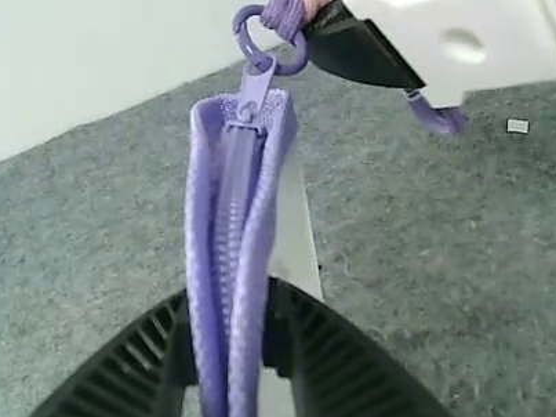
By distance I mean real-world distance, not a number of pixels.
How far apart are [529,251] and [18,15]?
0.425 m

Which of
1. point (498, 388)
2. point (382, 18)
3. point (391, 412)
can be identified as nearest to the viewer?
point (391, 412)

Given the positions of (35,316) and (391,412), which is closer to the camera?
(391,412)

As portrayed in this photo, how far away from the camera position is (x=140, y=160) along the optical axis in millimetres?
480

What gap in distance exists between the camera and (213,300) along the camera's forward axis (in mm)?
120

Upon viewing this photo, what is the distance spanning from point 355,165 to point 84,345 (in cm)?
20.6

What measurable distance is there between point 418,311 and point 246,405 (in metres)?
0.257

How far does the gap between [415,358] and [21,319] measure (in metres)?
0.248

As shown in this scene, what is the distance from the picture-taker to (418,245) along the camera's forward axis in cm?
37.7

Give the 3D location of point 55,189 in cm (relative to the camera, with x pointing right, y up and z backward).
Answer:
(-16.9, 1.4, -47.3)

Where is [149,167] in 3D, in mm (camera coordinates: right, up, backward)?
(-98, 31, -475)

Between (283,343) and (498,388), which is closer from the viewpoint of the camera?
(283,343)

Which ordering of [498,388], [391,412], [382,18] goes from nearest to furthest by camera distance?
[391,412], [382,18], [498,388]

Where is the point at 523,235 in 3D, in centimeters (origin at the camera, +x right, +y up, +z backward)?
(14.5, -1.6, -37.5)

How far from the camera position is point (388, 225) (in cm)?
38.6

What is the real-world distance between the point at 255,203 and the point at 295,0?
3.74 inches

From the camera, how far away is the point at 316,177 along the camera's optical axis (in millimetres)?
409

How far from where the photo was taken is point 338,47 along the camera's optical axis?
0.642ft

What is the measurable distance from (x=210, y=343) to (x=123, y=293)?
306mm

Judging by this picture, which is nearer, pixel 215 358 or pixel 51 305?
pixel 215 358

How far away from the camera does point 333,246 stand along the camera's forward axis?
0.384 m

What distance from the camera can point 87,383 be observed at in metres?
0.099

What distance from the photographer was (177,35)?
55.3cm
